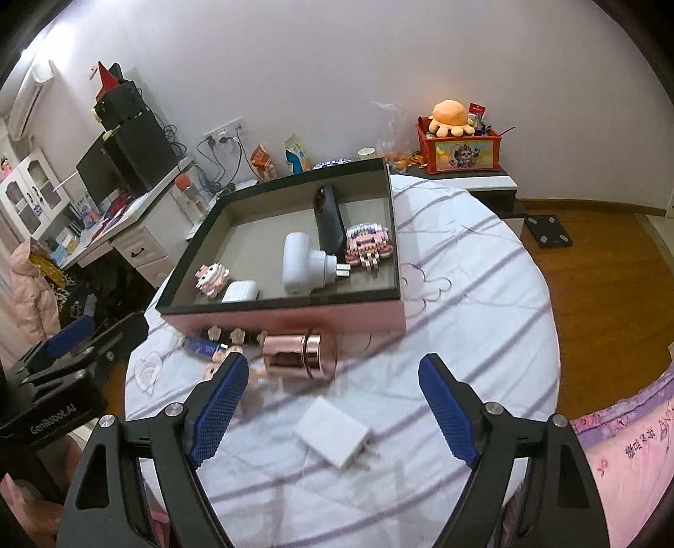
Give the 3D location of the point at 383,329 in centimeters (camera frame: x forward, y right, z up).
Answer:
(22.5, 4.6, -3.6)

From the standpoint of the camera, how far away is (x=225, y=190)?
1175 mm

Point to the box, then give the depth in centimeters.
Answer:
(381, 318), 21.2 centimeters

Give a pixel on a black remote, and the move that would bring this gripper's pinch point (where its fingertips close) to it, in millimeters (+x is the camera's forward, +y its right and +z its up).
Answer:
(329, 221), offset (176, -4, 117)

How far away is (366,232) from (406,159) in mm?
911

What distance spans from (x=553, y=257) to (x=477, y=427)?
1400 millimetres

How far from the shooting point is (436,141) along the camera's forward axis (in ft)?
2.646

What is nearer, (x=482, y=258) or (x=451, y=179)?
(x=482, y=258)

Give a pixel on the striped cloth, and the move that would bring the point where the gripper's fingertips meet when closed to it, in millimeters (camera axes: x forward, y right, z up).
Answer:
(463, 295), offset (97, 125, 30)

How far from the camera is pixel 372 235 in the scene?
0.883 ft

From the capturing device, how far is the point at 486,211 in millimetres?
284

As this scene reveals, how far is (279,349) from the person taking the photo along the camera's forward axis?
205mm

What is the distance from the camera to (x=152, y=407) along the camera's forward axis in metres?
0.239

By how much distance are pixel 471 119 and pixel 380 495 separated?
1205 millimetres

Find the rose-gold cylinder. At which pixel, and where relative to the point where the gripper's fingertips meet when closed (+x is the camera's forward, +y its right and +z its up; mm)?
(299, 356), offset (69, -27, -17)

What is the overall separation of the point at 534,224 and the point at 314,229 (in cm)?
138.2

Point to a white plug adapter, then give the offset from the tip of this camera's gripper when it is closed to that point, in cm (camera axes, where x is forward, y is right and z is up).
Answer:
[301, 263], offset (11.6, -2.9, 6.1)

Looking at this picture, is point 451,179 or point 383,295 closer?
point 383,295

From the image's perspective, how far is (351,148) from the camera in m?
1.084

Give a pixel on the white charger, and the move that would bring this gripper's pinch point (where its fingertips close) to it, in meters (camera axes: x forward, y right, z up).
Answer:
[332,436], offset (0.037, -0.001, -0.070)

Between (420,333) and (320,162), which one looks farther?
(320,162)

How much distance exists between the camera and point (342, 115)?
962mm

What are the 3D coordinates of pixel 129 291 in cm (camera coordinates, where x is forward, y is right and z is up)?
(148.2, -147.5, -1.9)
